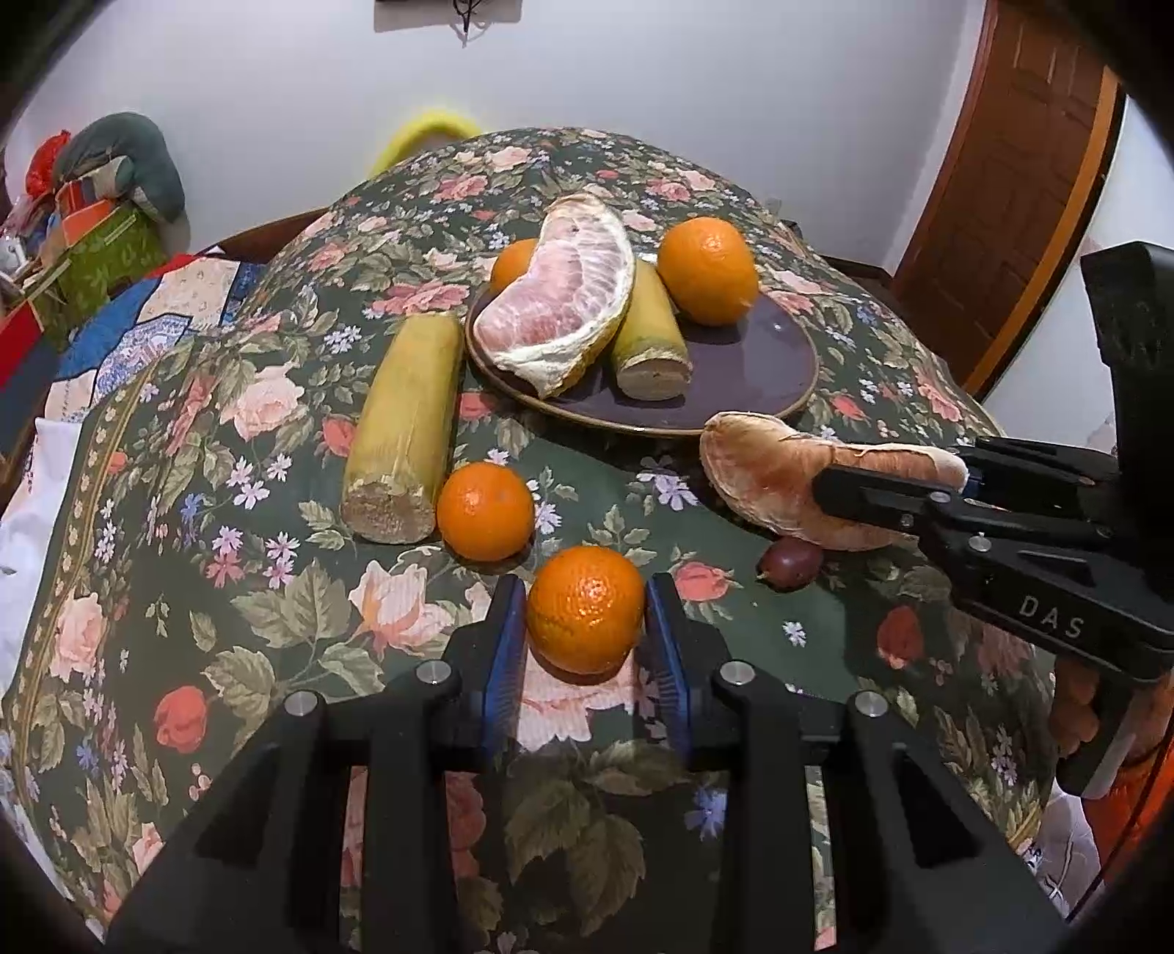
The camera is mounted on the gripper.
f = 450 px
### Find the large pomelo wedge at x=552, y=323 in the camera frame (x forward, y right, z down) and report its coordinates in inches.
[7.0, -0.6, -2.4]

